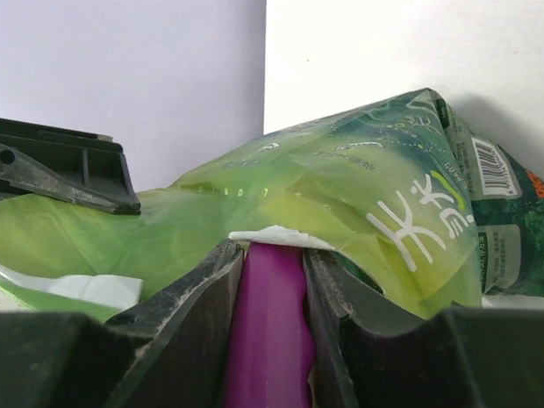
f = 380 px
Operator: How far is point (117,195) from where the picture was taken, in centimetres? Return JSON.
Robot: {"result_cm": 21.1}
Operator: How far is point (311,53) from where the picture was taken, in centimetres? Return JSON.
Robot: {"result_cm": 47.3}
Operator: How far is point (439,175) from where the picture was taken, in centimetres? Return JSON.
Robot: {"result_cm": 17.7}
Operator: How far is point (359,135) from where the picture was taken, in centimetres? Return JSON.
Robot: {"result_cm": 19.3}
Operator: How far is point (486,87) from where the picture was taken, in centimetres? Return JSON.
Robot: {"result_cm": 24.5}
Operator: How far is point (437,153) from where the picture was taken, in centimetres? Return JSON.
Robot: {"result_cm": 19.0}
